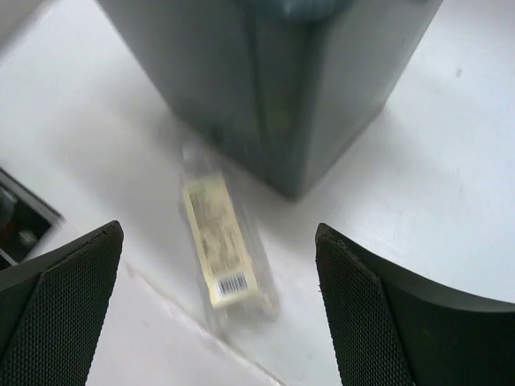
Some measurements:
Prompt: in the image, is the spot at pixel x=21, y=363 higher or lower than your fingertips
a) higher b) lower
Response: b

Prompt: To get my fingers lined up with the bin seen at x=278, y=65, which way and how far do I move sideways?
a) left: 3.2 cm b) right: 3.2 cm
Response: b

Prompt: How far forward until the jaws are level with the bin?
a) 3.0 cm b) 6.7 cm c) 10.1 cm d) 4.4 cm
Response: c

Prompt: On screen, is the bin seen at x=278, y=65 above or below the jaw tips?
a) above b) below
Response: a

